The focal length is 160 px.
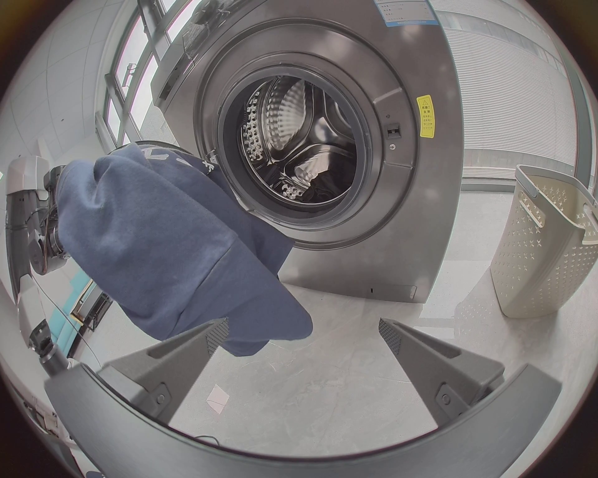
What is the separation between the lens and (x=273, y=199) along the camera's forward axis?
0.435 meters

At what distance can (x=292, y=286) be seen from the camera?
636 millimetres

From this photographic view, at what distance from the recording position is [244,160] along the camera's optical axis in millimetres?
388

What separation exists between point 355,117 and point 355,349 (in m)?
0.522

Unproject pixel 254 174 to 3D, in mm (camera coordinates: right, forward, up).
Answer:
(-126, 421, 175)

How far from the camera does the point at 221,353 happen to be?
1.621 ft

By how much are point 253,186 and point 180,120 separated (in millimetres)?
264

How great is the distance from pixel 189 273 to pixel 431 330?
1.783 ft

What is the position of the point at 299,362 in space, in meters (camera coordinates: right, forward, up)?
(-0.002, 0.402, -0.370)

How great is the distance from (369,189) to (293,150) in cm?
42.0

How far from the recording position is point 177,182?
0.124 m

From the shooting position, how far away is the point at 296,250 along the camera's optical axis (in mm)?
448

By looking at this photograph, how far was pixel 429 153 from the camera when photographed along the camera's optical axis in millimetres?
166

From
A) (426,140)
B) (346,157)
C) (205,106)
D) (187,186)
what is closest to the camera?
(187,186)

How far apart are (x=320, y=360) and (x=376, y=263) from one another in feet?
1.037

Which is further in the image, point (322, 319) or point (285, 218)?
point (322, 319)

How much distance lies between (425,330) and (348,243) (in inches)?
13.36

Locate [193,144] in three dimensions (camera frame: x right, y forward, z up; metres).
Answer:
(-0.276, 0.336, 0.242)

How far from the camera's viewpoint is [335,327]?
0.452 m

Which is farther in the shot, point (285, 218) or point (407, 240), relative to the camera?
point (285, 218)

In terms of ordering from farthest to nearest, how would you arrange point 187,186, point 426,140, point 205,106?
1. point 205,106
2. point 426,140
3. point 187,186

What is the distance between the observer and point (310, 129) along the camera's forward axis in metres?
0.460

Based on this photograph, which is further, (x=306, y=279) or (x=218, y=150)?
(x=306, y=279)
